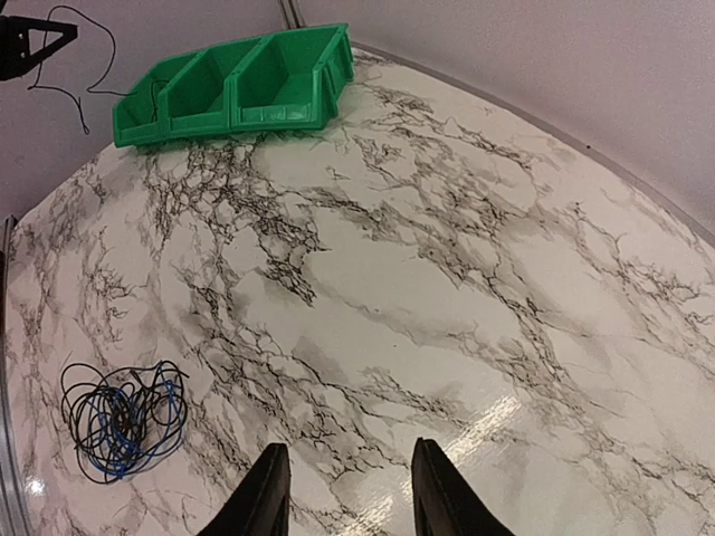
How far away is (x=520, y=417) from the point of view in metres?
0.23

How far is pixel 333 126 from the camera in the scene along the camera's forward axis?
17.87 inches

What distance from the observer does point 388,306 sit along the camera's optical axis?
0.30m

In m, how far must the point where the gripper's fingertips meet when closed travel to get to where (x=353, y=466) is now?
0.17

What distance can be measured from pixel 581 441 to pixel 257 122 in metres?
0.46

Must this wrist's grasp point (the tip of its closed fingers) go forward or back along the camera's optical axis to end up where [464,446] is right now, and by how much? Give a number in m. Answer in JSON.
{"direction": "forward", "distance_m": 0.138}

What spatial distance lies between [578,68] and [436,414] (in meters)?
0.36

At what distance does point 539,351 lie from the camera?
25.5 cm

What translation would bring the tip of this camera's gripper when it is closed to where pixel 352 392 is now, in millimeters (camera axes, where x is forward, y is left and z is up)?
(176, -2, -41)

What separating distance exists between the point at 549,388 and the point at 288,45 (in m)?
0.54

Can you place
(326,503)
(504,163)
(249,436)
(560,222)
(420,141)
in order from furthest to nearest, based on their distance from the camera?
(420,141) → (504,163) → (560,222) → (249,436) → (326,503)

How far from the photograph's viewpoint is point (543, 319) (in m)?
0.27

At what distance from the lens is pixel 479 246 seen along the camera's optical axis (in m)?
0.32

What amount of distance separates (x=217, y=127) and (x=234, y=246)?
185mm

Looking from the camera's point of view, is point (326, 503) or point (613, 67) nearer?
point (326, 503)

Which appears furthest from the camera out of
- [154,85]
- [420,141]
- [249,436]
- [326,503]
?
[154,85]

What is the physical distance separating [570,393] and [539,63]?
1.138 feet

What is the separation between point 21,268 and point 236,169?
1.330ft

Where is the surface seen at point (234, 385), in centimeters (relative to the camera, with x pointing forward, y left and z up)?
(29.1, 9.2, -9.7)

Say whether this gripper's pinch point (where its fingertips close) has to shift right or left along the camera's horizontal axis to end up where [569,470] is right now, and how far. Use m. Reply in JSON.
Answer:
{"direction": "right", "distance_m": 0.147}

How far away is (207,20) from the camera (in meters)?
0.62

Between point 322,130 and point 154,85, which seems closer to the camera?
point 322,130

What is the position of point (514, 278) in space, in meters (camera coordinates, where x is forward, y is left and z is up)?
(0.293, -0.135, -0.011)

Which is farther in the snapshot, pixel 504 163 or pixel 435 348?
pixel 504 163

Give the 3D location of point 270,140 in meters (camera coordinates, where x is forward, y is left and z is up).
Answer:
(0.465, 0.098, 0.158)

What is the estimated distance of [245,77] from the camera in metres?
0.44

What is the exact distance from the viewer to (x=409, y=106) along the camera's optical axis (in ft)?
1.47
